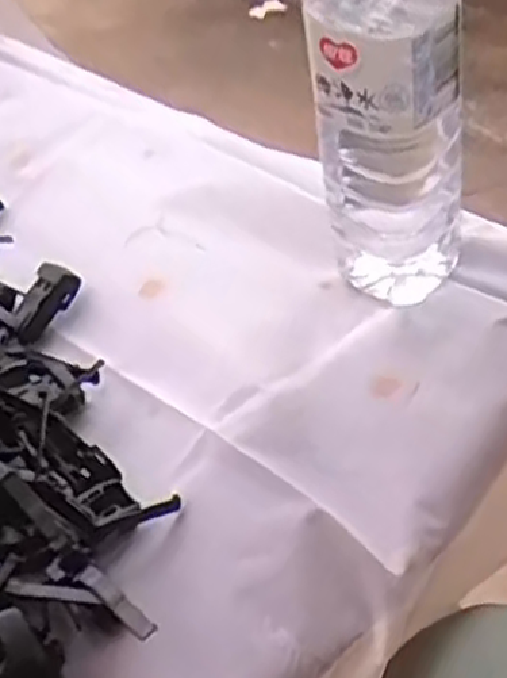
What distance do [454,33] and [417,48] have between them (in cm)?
2.7

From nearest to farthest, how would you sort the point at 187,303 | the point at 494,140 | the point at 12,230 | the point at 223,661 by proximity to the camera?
the point at 223,661 → the point at 187,303 → the point at 12,230 → the point at 494,140

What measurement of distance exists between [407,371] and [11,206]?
273mm

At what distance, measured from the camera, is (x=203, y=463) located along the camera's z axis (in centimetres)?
40.9

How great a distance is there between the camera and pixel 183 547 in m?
0.39

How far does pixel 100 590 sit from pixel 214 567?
57 millimetres

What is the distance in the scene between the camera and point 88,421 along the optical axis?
1.511ft

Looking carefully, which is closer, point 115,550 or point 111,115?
point 115,550

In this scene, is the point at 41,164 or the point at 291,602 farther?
the point at 41,164

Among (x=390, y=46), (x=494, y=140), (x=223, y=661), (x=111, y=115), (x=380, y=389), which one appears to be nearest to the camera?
(x=223, y=661)

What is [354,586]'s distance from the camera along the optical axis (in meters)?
0.36

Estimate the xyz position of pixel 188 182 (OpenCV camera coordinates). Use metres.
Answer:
(-0.037, -0.090, 0.552)

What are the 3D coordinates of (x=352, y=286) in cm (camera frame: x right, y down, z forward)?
(5.3, -2.8, 49.9)

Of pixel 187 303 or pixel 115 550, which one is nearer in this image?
pixel 115 550

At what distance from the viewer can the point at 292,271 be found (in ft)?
1.67

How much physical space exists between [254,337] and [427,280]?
0.10 m

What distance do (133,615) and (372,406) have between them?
0.512 ft

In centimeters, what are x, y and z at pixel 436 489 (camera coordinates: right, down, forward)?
(7.7, 6.3, 39.0)

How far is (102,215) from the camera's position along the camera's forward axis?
546 mm

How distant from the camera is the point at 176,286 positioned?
1.614 ft

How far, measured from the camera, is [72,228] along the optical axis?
1.794 ft

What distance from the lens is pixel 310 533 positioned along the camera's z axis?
0.38m

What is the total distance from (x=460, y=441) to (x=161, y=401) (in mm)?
139
